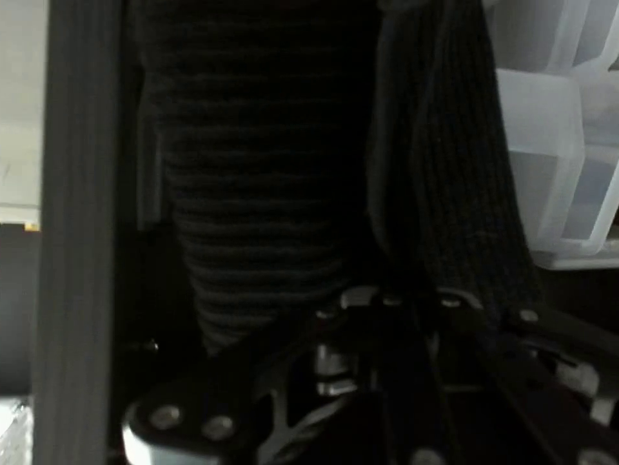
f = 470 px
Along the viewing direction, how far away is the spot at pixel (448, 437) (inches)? 2.8 inches.
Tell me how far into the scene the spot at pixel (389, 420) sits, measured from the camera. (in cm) 7.6 centimeters or so.
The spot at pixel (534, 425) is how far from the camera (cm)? Estimated at 7.6 centimeters.
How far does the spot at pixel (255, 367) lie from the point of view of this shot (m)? About 0.098 meters.
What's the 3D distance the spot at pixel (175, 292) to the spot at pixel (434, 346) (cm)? About 37.0 centimeters, straight-line.
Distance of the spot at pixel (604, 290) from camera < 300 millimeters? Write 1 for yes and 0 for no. 0
